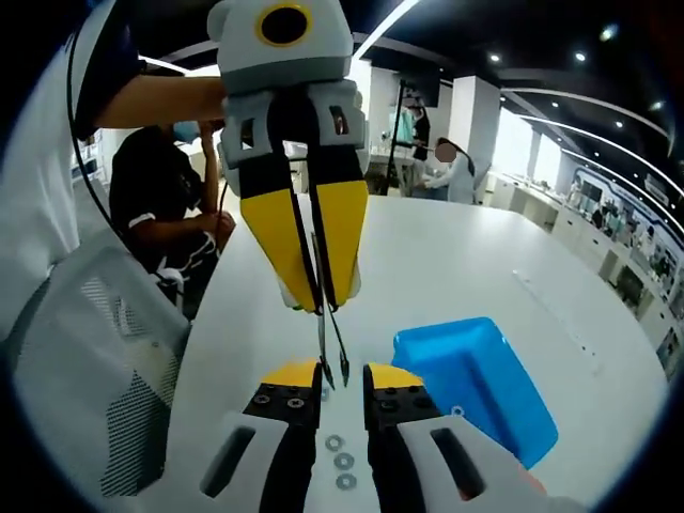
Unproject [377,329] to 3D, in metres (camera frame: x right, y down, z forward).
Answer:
(0.040, 0.080, 0.257)

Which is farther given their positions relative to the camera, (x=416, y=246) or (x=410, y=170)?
(x=410, y=170)

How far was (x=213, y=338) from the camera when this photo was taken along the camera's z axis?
21.8cm

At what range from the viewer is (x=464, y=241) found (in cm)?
49.3

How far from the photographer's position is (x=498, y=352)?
18.2 centimetres

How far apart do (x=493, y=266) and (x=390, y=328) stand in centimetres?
30.4

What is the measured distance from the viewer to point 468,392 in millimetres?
180

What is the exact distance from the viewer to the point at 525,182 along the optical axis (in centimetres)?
227.9

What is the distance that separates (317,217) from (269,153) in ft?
0.123

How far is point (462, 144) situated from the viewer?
3281 millimetres

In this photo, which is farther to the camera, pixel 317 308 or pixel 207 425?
pixel 207 425

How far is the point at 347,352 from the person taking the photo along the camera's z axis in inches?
8.96

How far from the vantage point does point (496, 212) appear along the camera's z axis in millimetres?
789

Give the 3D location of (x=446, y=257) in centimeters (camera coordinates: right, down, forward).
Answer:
(20.2, -1.0, 41.7)

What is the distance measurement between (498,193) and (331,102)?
3.392 metres

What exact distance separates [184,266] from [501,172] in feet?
16.552

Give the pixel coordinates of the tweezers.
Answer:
(322, 343)

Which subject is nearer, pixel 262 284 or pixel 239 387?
pixel 239 387
